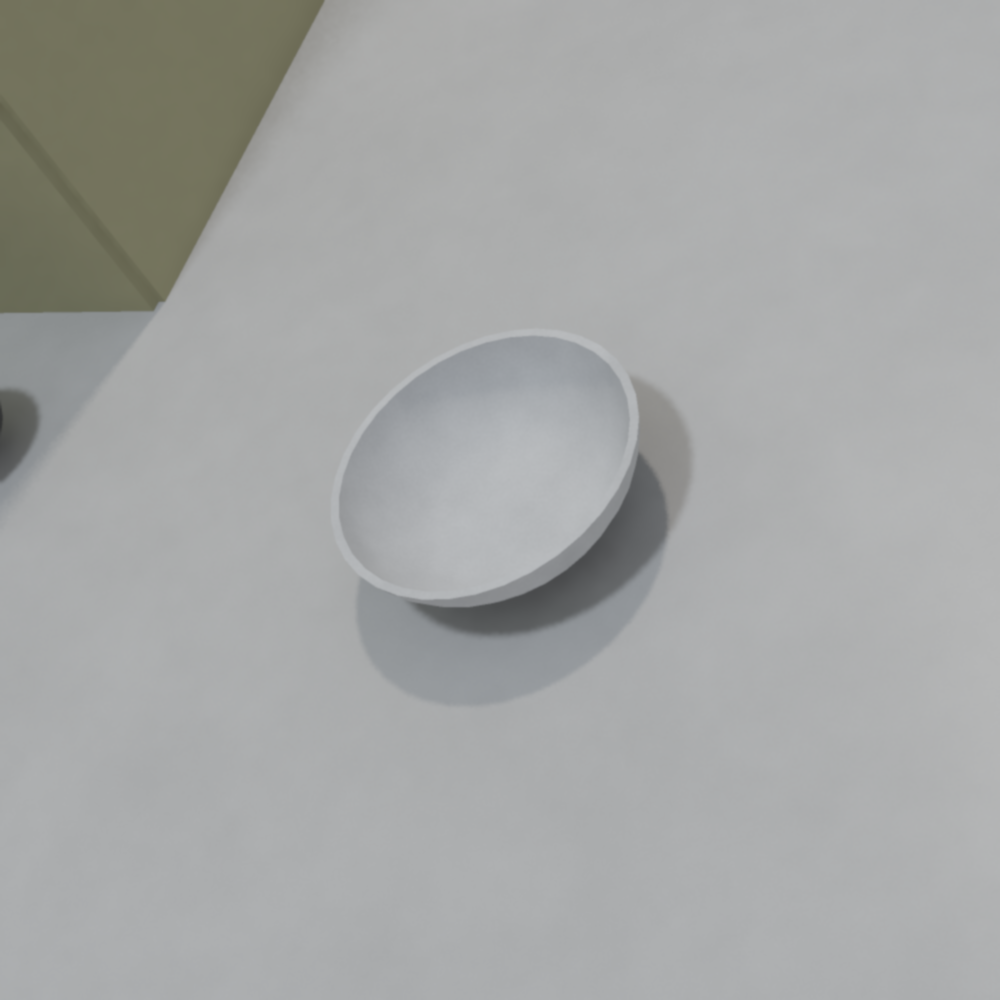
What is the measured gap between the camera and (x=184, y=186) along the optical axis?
2.918ft

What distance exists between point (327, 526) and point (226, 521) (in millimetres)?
45

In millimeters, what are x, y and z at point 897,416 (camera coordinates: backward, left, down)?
(-685, -126, -26)

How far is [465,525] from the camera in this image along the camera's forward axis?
73.0cm

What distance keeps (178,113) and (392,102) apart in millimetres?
88

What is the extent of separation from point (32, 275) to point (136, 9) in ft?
0.38

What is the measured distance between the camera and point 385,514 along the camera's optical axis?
733mm

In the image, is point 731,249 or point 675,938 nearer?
point 675,938

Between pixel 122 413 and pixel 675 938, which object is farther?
pixel 122 413

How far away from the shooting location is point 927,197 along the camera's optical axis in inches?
29.05

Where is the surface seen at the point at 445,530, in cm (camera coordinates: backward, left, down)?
(-73.2, 1.8, 1.0)

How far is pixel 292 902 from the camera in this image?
67.0cm

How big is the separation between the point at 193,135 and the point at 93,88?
0.202ft

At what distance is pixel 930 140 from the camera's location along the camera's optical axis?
75.4 cm

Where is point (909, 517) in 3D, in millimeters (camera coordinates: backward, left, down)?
(-660, -125, 5)

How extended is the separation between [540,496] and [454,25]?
27.7cm

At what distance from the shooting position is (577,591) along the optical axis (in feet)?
2.29

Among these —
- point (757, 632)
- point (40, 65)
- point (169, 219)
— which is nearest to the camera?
point (757, 632)

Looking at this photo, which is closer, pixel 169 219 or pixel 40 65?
pixel 40 65

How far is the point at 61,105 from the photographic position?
32.54 inches

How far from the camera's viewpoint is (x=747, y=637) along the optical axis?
65.8cm

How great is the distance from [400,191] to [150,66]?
113mm

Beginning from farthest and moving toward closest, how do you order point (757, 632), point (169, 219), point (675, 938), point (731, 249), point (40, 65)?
point (169, 219) → point (40, 65) → point (731, 249) → point (757, 632) → point (675, 938)
